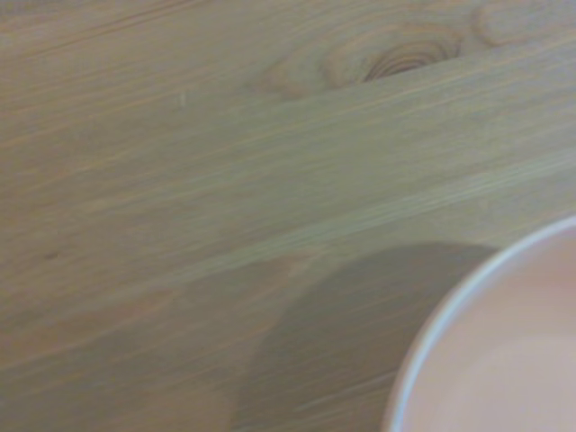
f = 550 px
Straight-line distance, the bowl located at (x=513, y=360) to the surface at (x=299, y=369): 6.1cm.
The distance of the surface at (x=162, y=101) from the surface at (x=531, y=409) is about 14.1cm.
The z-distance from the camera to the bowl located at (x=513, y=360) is 15.9cm.
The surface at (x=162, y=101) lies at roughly 17.3cm from the camera.
